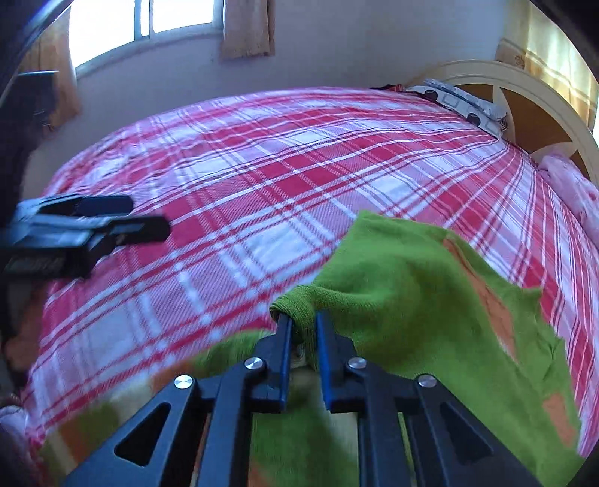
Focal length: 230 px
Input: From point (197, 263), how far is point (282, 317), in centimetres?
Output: 9.9
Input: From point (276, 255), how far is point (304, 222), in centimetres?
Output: 4.6
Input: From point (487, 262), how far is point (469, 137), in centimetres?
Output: 65.1
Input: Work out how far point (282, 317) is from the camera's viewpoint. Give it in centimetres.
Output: 11.1
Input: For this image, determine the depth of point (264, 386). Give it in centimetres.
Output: 6.9
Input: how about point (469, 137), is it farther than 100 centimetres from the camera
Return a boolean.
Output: False
